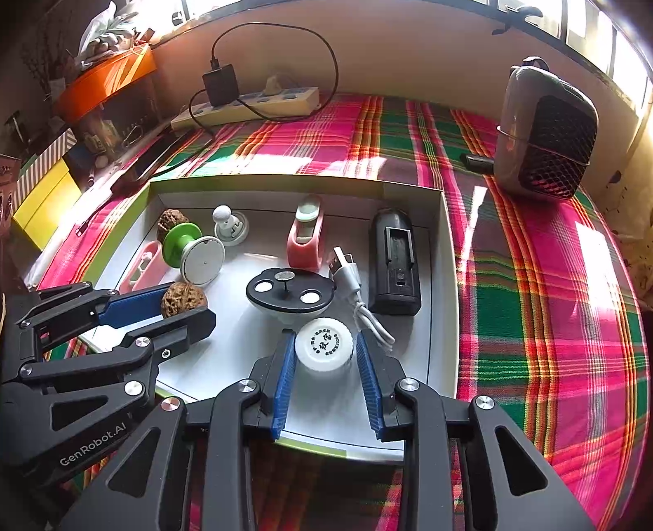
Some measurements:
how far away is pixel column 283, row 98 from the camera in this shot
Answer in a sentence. From the lens, pixel column 283, row 98 is about 30.2 cm away.
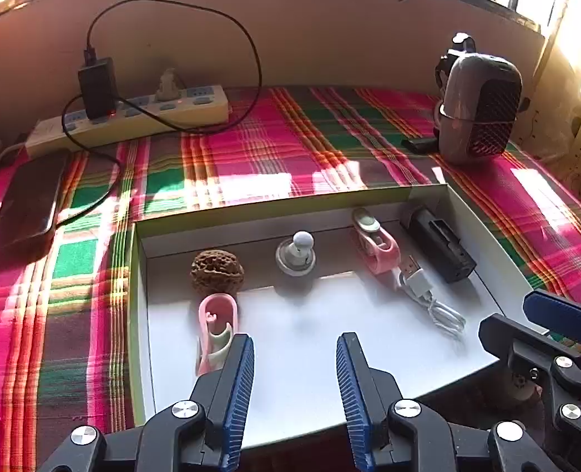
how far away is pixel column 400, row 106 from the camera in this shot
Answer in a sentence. From the lens, pixel column 400, row 106 is about 48.6 cm away.
